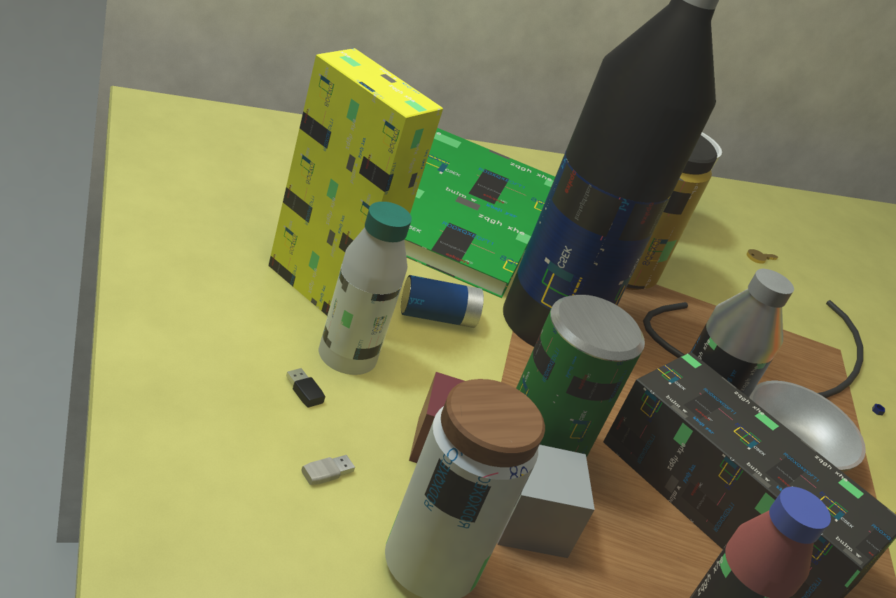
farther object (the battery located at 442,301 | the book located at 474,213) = the book
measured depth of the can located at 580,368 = 64.6 cm
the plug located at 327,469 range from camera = 65.0 cm
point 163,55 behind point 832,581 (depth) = 42.8 cm
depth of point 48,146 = 234.0 cm
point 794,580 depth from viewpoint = 56.6 cm
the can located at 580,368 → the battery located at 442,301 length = 18.4 cm
